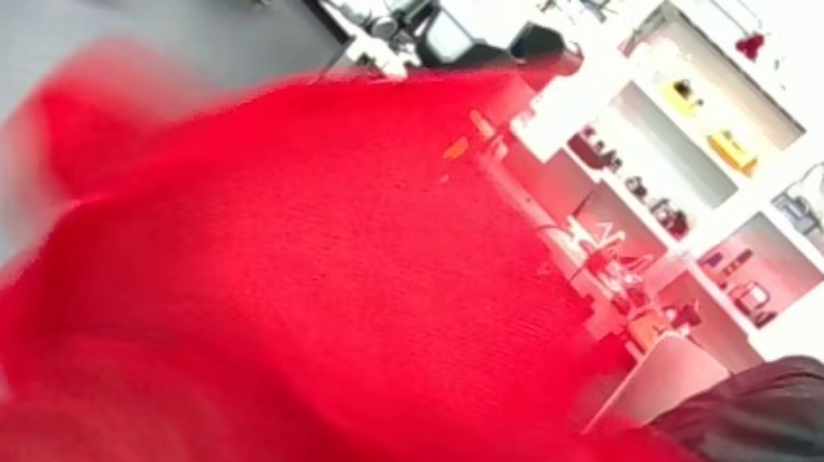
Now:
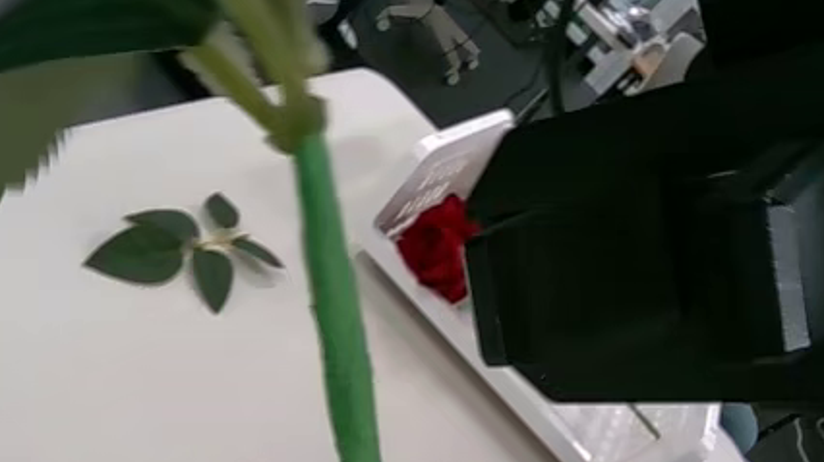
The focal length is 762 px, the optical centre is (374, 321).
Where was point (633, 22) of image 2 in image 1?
[628, 288]
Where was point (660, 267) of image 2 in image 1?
out of view
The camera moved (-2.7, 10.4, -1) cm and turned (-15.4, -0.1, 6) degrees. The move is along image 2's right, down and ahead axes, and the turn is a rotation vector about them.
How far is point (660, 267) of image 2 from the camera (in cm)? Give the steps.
Same point in image 1: out of view, so can't triangulate
Estimated depth ~ 13.2 cm
